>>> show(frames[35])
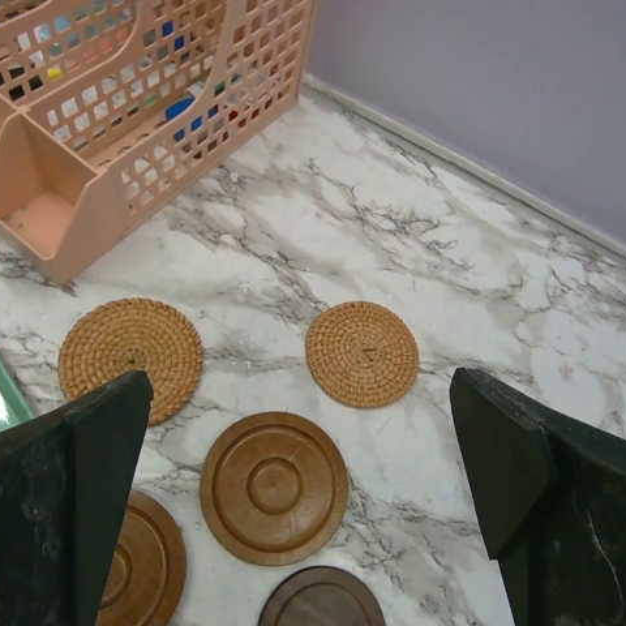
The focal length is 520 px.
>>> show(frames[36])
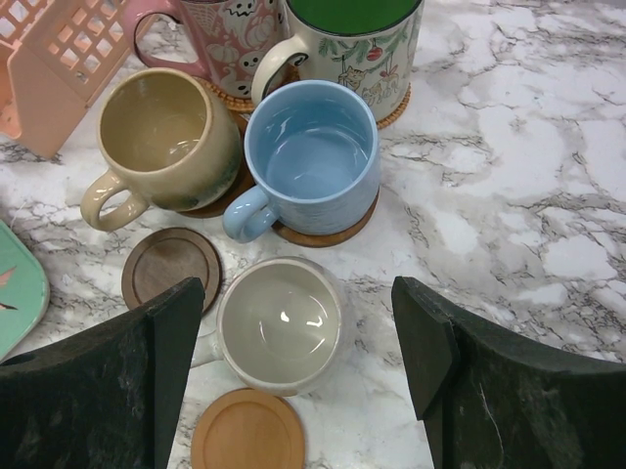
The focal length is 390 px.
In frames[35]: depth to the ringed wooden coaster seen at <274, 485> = 380 mm
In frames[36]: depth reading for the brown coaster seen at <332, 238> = 332 mm
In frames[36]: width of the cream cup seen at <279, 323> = 78 mm
